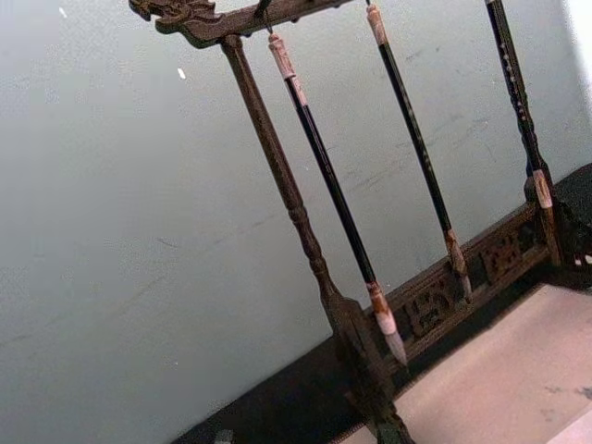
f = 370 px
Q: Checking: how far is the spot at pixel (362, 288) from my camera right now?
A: About 0.455 metres.
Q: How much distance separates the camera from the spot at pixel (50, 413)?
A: Maybe 0.351 metres.
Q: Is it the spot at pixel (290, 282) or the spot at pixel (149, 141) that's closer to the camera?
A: The spot at pixel (149, 141), by the look of it.
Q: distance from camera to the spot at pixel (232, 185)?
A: 0.392 metres or so.
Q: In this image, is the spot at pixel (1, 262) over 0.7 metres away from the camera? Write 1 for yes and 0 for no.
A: 0
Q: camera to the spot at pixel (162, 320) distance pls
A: It's about 0.378 metres away.
